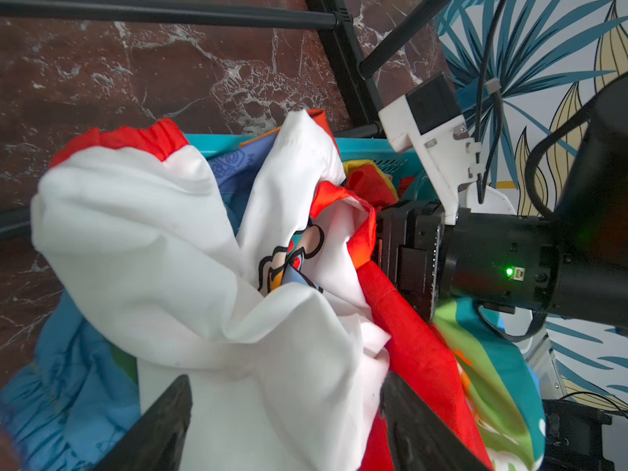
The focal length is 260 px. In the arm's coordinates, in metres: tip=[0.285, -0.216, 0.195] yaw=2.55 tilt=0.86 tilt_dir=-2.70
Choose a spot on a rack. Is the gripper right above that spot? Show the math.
Rack: pixel (328, 17)
Going straight down, the gripper lands at: (189, 335)
Error right in the image ≈ 0.144 m
Error up in the image ≈ 0.391 m
Image right, in the arm's axes = (cos(yaw), sin(yaw)) = (cos(2.55), sin(2.55)) = (-0.830, 0.558)
Image up, in the arm's axes = (-sin(yaw), cos(yaw)) = (-0.558, -0.830)
Move = error right * image right + error up * image up = 0.144 * (-0.830, 0.558) + 0.391 * (-0.558, -0.830) = (-0.338, -0.244) m
Target = tip + move = (0.285, -0.216) + (-0.338, -0.244) = (-0.053, -0.460) m
Distance to move = sqrt((-0.338)^2 + (-0.244)^2) = 0.417 m
Lined up (within 0.02 m)? 0.417 >= 0.02, so no
